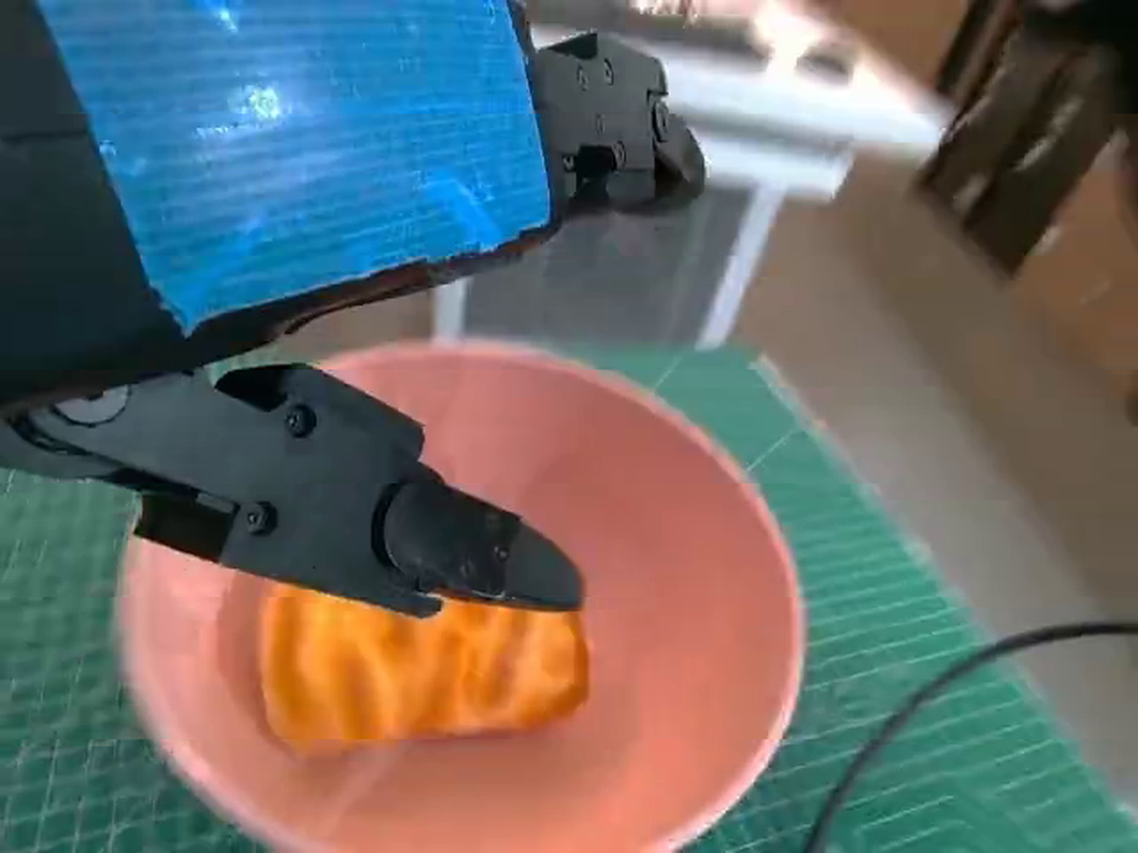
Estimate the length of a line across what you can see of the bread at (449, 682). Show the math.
True size ≈ 10.1 cm
Opposite edges: (259, 667), (587, 694)
Size in pixels = √((587 - 259)² + (694 - 667)²) = 329 px
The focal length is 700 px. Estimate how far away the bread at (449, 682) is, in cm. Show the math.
Depth = focal length · true size / size in pixels = 700 · 10.1 / 329 = 21.5 cm
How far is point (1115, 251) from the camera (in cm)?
219.1
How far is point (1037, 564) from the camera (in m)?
1.541
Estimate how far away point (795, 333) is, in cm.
210.7
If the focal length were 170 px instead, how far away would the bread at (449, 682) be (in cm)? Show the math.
Depth = focal length · true size / size in pixels = 170 · 10.1 / 329 = 5.2 cm
